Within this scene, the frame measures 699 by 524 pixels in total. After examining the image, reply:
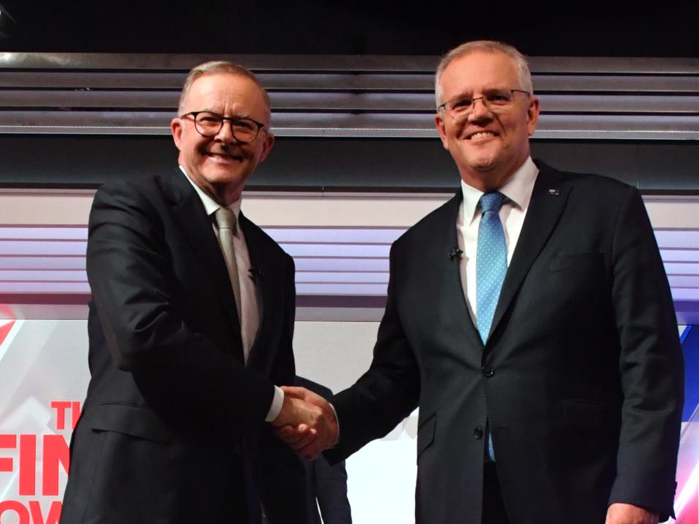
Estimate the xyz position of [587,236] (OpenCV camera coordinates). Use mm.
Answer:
(548, -58, 2491)

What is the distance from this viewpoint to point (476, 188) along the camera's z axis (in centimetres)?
272

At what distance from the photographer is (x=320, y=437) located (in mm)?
2750

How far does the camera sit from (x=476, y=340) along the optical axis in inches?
97.9

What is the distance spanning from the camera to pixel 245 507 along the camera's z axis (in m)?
2.51

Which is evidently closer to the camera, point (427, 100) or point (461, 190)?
point (461, 190)

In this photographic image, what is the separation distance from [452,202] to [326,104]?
423cm

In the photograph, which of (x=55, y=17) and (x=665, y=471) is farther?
(x=55, y=17)

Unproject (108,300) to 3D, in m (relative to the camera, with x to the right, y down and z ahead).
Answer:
(-0.54, 0.09, 2.47)

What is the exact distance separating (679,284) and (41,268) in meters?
4.81

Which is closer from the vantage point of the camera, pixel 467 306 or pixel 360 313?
pixel 467 306

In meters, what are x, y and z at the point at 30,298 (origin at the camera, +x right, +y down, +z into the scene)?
(-2.57, 0.30, 8.79)

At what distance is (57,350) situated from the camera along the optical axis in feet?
29.6

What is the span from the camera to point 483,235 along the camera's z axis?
8.61 feet

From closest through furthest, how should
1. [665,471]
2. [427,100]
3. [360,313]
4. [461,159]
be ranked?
[665,471], [461,159], [427,100], [360,313]

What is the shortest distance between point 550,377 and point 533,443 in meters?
0.15

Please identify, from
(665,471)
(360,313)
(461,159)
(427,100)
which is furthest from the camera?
(360,313)

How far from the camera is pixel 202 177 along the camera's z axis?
274cm

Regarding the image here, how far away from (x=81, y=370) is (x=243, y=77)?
6626 millimetres

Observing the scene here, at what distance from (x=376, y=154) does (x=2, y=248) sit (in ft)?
8.90

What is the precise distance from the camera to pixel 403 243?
2863mm

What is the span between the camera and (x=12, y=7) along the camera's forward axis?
270 inches

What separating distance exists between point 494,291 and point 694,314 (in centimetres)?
671
